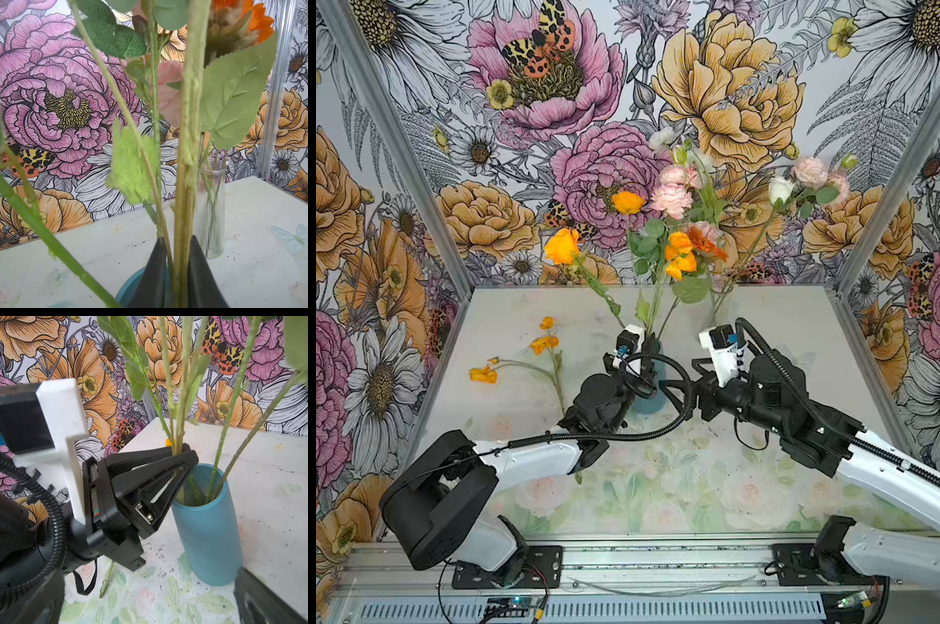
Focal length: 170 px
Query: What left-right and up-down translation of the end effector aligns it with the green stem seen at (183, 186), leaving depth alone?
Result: right by 3 mm, up by 44 mm
